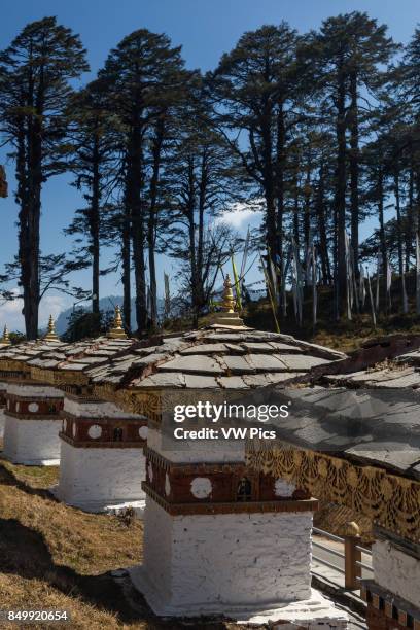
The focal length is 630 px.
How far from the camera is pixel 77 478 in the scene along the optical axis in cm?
1238

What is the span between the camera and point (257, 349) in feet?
26.1

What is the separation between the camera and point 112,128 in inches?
1262

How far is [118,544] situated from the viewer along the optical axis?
10.0 metres

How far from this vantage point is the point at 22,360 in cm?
1684

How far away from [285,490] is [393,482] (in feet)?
12.9

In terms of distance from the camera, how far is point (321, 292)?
1407 inches

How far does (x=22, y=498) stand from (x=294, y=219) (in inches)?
1274

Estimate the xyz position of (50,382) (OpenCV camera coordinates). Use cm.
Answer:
(-336, 143, 1338)

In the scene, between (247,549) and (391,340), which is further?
(247,549)

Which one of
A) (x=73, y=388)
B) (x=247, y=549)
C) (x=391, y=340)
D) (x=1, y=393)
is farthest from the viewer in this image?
(x=1, y=393)

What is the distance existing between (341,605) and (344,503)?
15.4ft

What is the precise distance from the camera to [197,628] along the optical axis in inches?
262

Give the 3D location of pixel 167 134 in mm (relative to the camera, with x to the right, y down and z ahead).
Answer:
(-2321, -9817, 34375)

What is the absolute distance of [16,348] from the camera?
2030 centimetres

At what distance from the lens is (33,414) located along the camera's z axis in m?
17.0

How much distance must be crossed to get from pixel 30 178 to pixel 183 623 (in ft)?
95.7

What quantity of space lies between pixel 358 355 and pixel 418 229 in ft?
90.8

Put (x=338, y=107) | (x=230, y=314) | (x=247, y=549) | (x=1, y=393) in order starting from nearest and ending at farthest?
(x=247, y=549) → (x=230, y=314) → (x=1, y=393) → (x=338, y=107)

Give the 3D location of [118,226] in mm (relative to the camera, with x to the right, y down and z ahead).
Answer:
(-4838, -4674, 33594)

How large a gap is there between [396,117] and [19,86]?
1917cm

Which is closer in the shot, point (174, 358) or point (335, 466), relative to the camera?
point (335, 466)

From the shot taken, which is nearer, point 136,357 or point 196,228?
point 136,357
